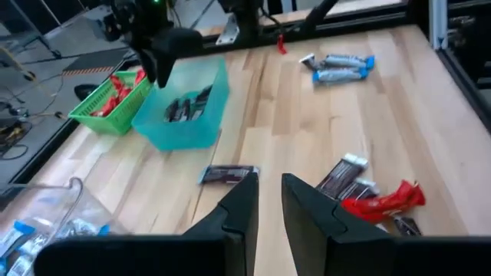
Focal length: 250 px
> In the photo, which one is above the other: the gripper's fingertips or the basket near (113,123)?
The basket near (113,123).
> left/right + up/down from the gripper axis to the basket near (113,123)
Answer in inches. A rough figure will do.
Left: 10 in, down: 3 in.
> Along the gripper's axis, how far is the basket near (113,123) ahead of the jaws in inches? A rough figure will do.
13 in.
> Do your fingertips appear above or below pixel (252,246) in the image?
Above.
